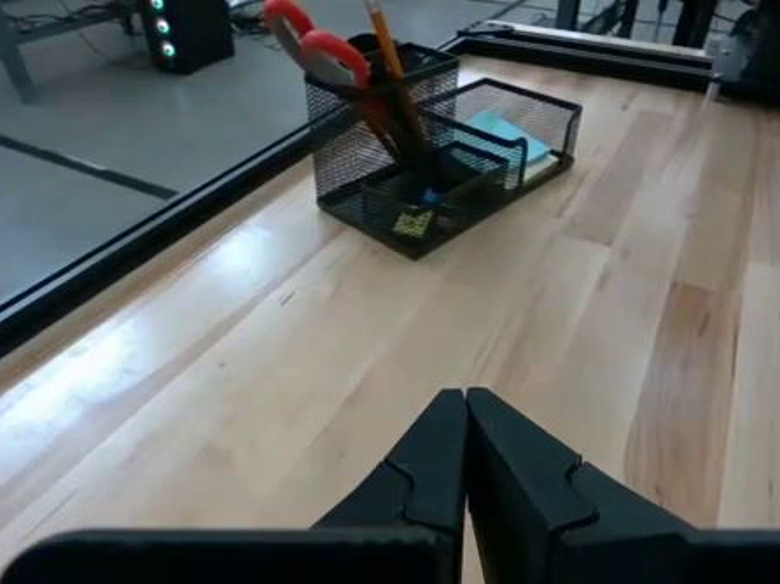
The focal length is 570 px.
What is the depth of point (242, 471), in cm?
25.9
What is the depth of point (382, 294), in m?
0.36
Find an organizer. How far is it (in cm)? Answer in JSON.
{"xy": [481, 173], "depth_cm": 41.9}
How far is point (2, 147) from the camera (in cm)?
246.7
